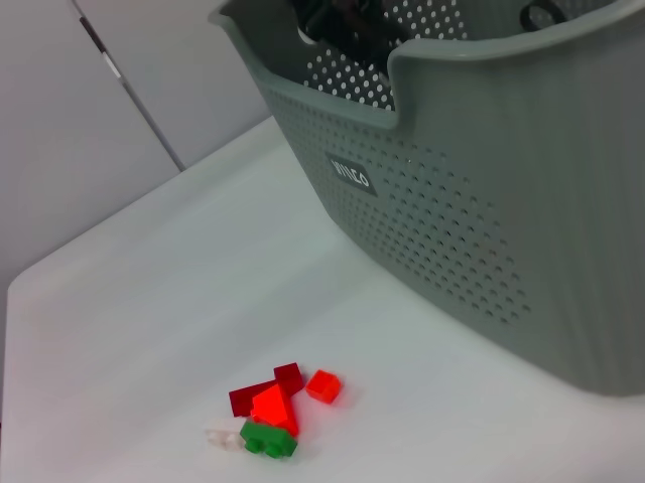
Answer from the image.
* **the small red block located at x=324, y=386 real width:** 1.9 cm
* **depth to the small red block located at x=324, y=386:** 36.9 cm
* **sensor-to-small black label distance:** 35.8 cm
